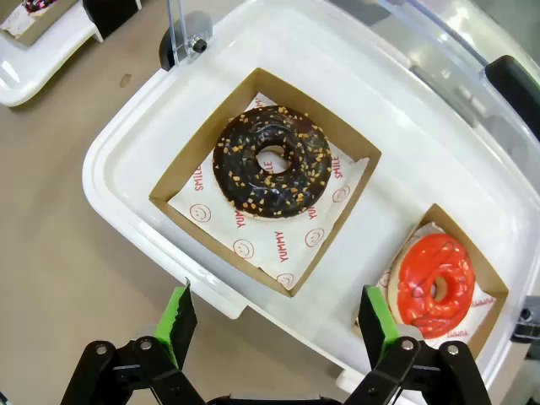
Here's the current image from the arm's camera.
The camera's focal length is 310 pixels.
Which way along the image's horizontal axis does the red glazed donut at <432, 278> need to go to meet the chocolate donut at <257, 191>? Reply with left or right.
left
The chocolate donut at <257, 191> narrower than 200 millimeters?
yes
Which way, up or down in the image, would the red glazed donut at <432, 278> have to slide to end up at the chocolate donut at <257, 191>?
up
